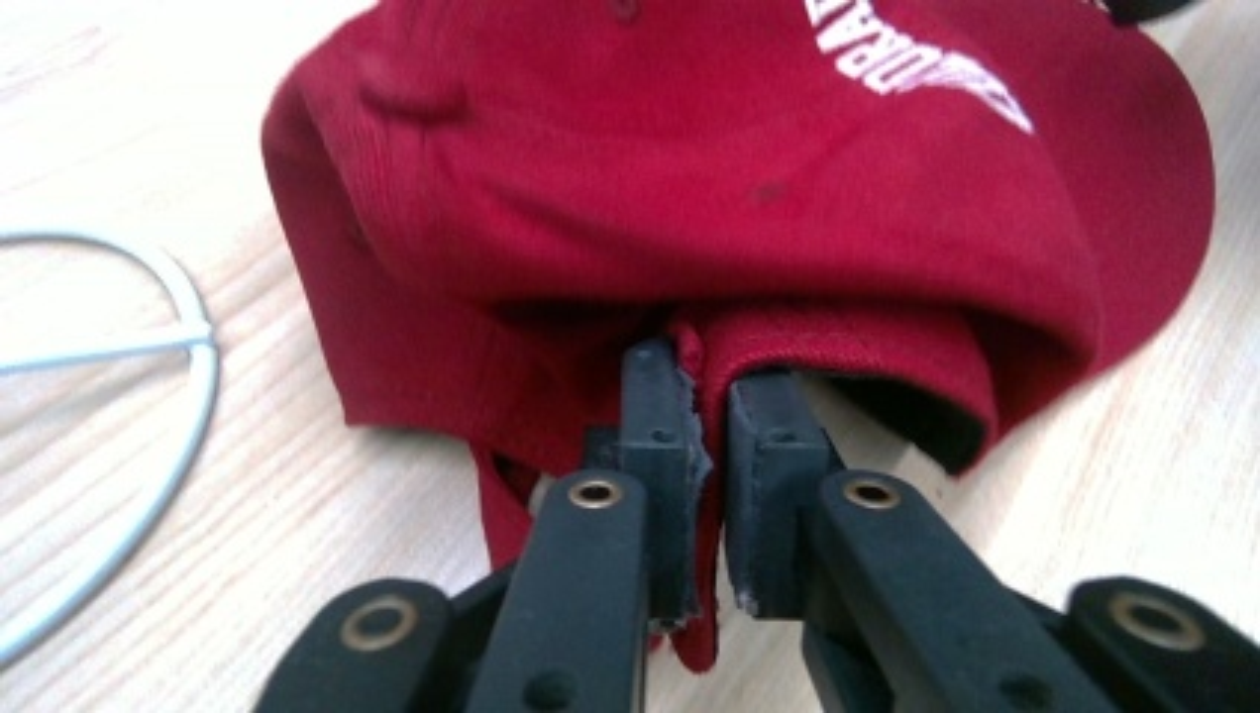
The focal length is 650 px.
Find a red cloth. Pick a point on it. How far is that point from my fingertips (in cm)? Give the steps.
Where the fingertips would meet: pixel (688, 393), depth: about 11.2 cm
Red cloth: pixel (872, 191), depth: about 10.5 cm
Forward = object depth - fingertip depth = 10.5 - 11.2 = -0.7 cm
Right of the fingertips: about 3.0 cm
Down from the fingertips: about -3.4 cm
Straight-line distance = sqrt(forward^2 + right^2 + down^2) = sqrt((-0.7)^2 + 3.0^2 + (-3.4)^2) = 4.6 cm
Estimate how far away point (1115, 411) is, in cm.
15.7
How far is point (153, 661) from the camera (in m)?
0.13
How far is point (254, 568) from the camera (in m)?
0.14
